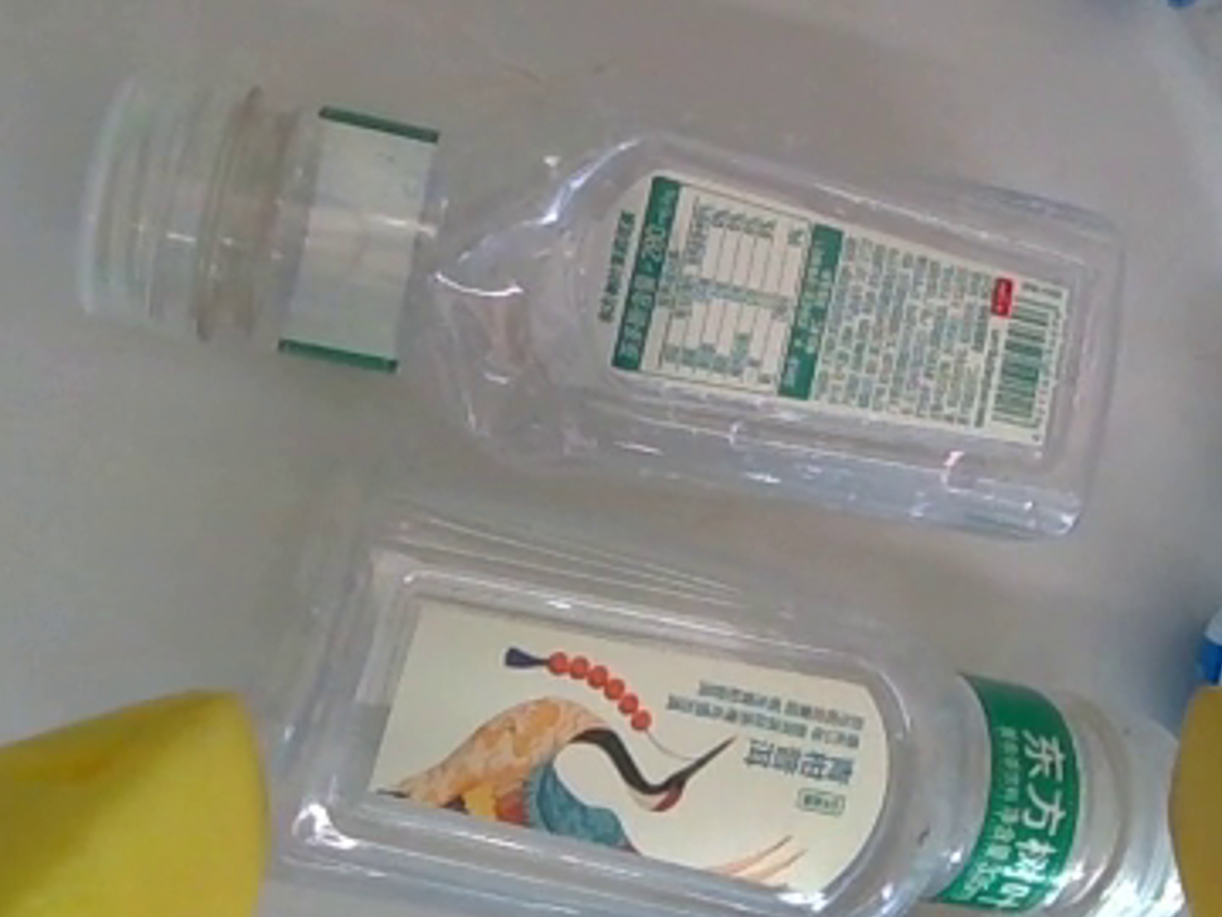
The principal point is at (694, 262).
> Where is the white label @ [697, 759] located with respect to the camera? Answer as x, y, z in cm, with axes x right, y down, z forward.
(0.0, 7.1, 19.0)
